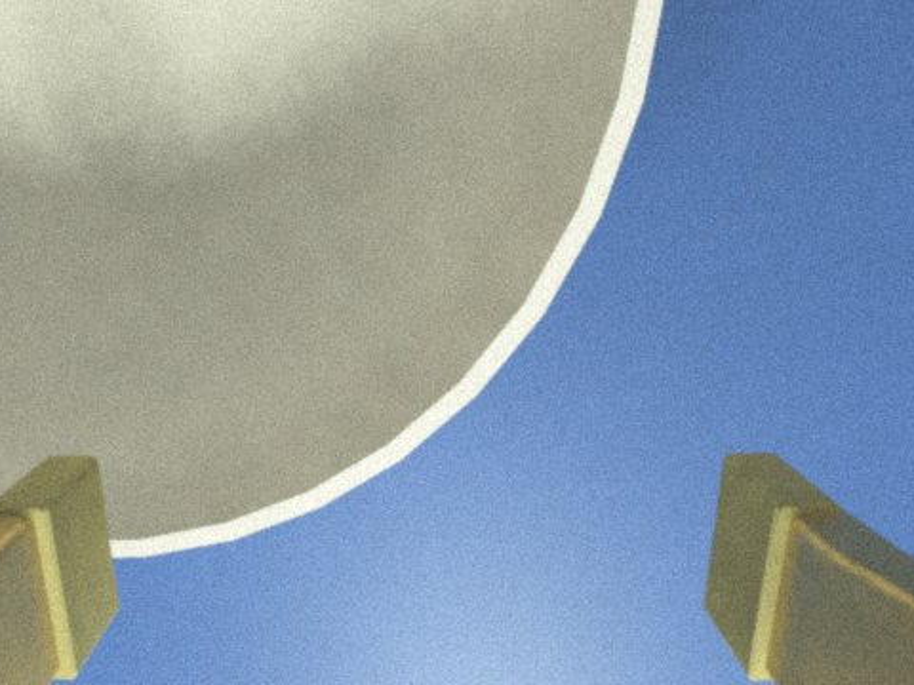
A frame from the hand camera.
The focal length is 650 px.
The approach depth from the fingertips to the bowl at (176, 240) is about five centimetres.
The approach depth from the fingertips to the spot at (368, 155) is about five centimetres.
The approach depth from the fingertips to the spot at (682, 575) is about five centimetres.
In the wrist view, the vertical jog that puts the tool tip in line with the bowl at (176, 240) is four centimetres up.
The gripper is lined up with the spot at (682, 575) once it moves seven centimetres to the right and four centimetres down.
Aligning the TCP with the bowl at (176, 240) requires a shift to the left.
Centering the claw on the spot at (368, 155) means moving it one centimetre to the left and five centimetres up.
